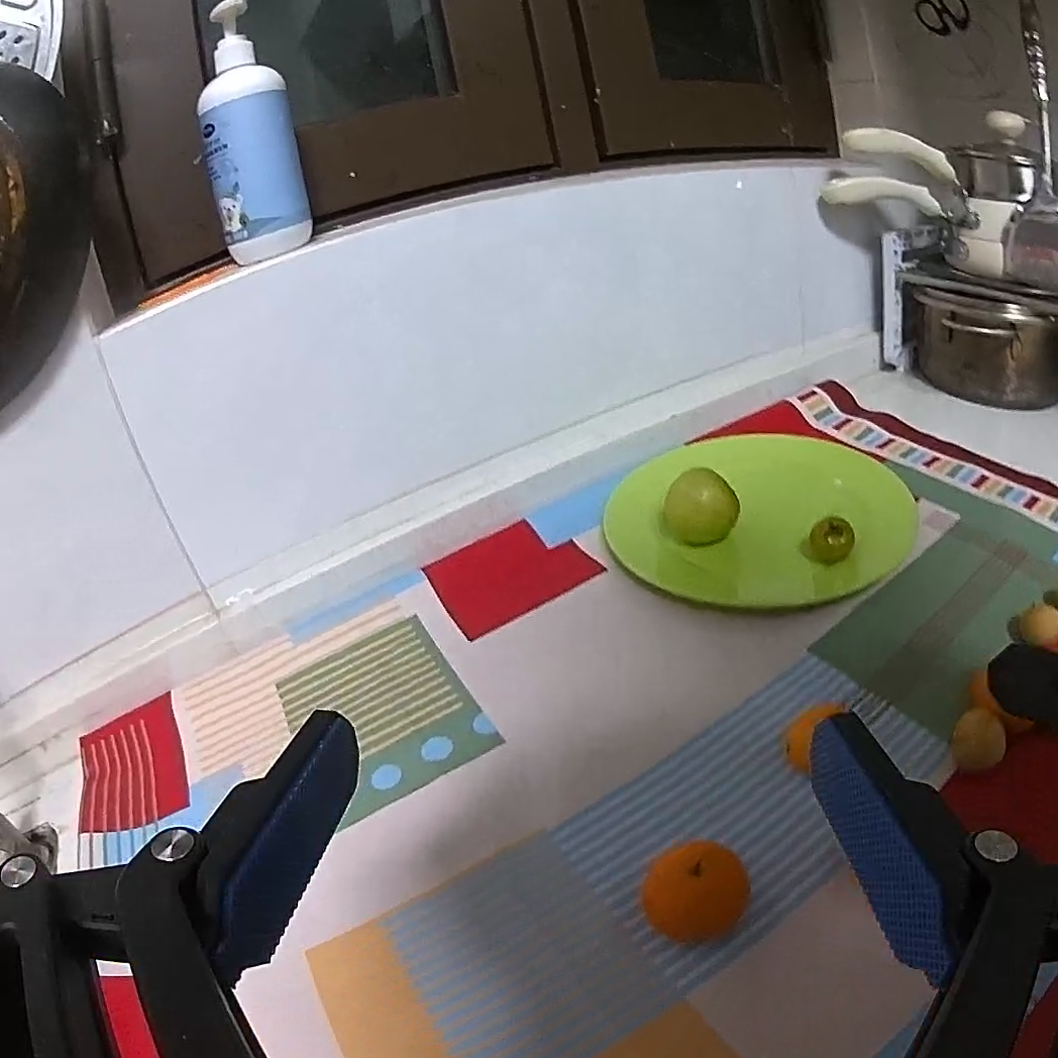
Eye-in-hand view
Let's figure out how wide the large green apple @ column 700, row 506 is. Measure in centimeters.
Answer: It's about 5.0 centimeters across.
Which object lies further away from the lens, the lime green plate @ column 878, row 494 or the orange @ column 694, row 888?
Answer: The lime green plate is farther.
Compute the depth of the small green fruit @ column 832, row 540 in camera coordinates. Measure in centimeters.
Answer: Looks like 36.4 centimeters.
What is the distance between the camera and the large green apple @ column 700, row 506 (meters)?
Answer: The large green apple @ column 700, row 506 sits about 0.396 meters away.
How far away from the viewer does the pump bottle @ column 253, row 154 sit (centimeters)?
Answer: Looks like 28.1 centimeters.
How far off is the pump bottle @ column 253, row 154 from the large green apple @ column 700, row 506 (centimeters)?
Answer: 36.6 centimeters or so.
